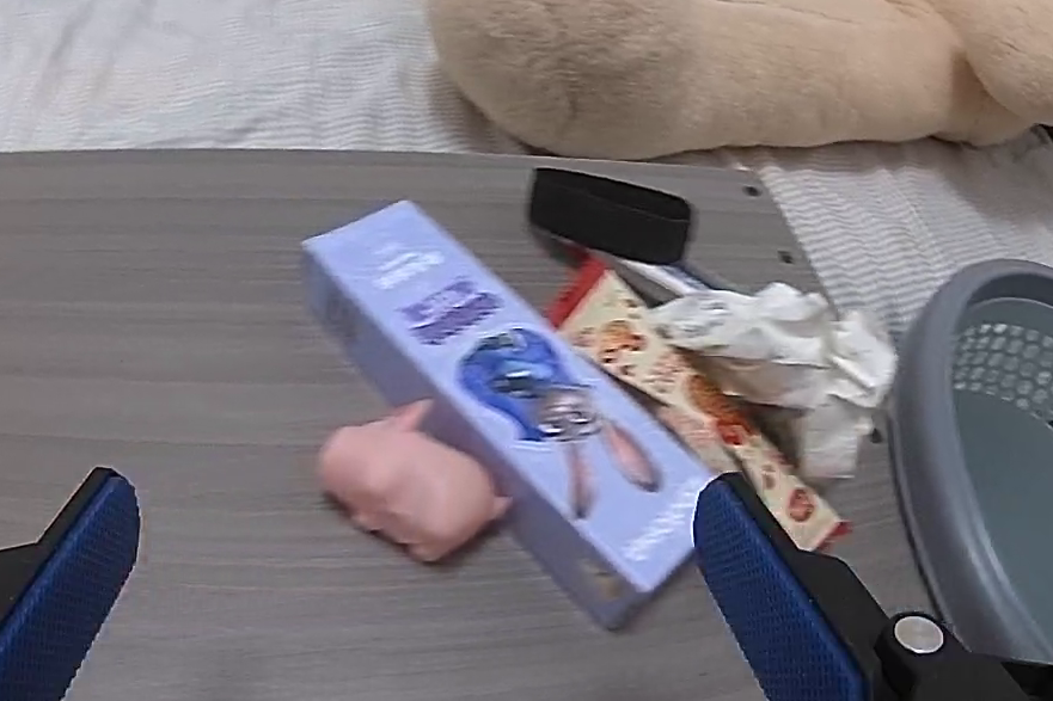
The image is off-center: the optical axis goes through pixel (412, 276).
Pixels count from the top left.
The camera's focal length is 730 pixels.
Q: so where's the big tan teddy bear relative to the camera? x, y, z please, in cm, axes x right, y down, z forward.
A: 42.2, -22.1, 52.9
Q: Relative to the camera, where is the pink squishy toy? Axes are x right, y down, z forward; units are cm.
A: -0.3, 5.4, 18.4
